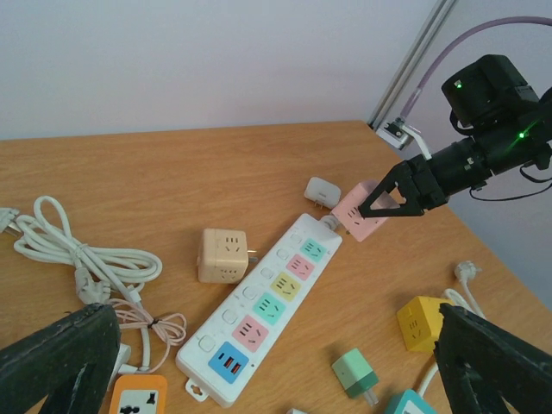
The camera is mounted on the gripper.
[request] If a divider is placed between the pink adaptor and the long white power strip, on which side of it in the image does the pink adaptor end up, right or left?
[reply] Right
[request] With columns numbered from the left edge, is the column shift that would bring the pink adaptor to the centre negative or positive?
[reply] Negative
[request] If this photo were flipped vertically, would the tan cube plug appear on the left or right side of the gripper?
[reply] Left
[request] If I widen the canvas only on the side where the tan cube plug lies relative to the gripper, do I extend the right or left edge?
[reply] Left
